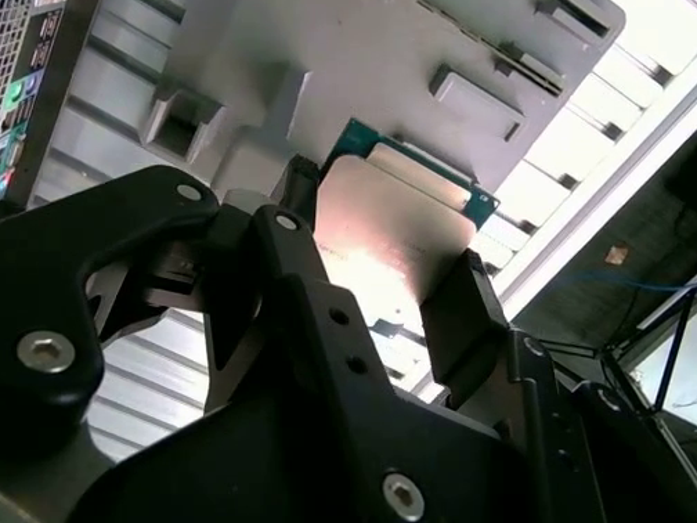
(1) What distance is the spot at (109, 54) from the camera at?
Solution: 319 millimeters
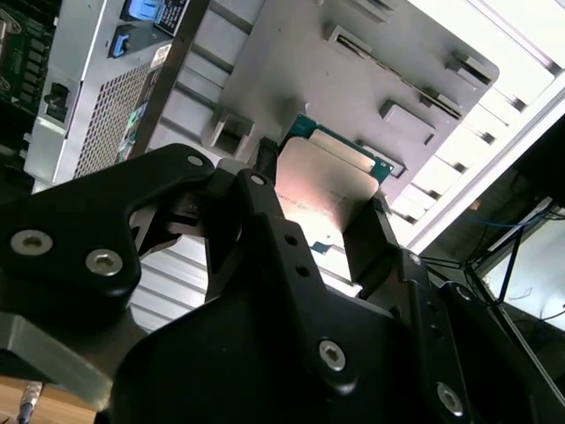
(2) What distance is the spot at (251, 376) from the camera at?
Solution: 61 millimeters
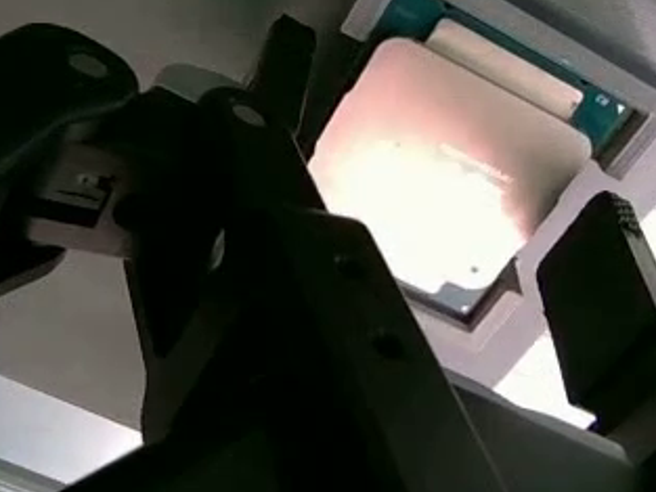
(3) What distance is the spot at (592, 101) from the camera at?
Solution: 140 millimeters
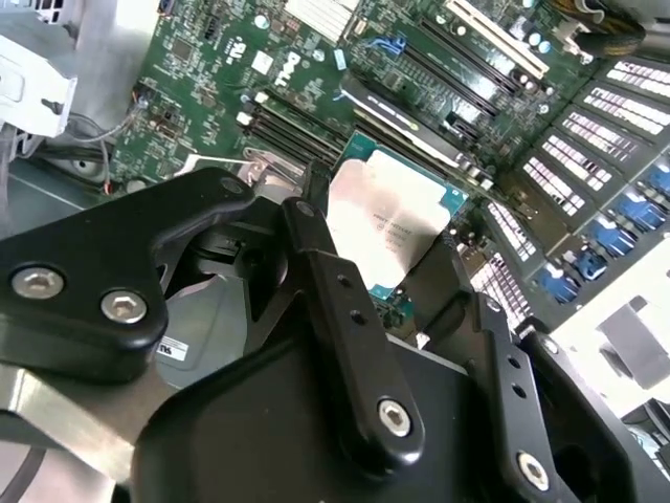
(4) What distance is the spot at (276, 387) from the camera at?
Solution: 68 millimeters
